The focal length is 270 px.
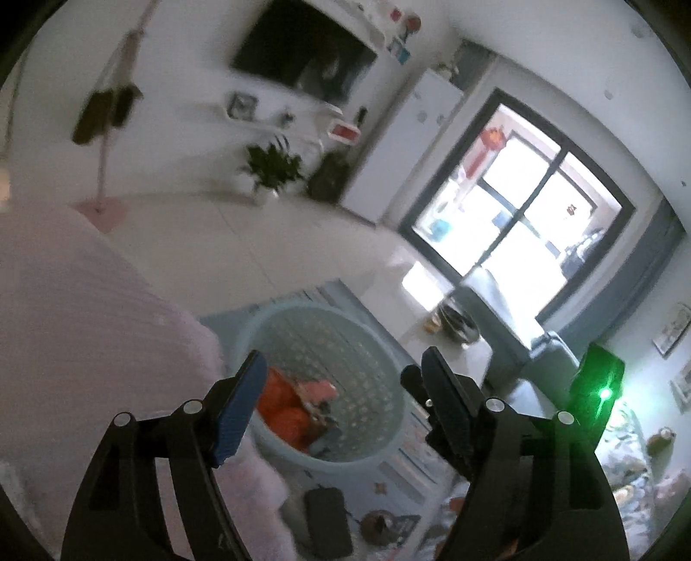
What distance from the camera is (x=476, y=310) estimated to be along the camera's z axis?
1.562 meters

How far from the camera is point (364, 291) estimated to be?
1.025 metres

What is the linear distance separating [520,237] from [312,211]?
222.8 centimetres

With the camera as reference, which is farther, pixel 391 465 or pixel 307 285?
pixel 307 285

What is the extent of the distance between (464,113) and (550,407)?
9.092ft

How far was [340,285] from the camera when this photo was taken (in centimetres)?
94.1

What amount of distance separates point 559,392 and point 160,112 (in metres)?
2.895

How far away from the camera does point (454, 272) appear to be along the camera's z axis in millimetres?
2834

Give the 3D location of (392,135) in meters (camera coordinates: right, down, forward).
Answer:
(0.432, -1.385, 2.140)

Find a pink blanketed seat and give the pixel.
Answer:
(86, 324)

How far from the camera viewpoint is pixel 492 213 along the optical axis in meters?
2.988

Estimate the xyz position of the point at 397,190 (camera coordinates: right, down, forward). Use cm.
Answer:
(52.0, -94.7, 250.4)

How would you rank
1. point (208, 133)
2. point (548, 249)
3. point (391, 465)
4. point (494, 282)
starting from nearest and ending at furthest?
point (391, 465) → point (208, 133) → point (494, 282) → point (548, 249)

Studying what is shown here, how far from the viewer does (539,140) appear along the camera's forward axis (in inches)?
85.04

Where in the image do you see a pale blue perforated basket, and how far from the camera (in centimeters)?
(372, 358), 42.3 centimeters

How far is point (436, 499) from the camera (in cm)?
47.5

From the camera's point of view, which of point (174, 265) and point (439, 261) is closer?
point (174, 265)

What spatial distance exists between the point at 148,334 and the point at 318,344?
0.969 ft

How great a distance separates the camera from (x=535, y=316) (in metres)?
2.366
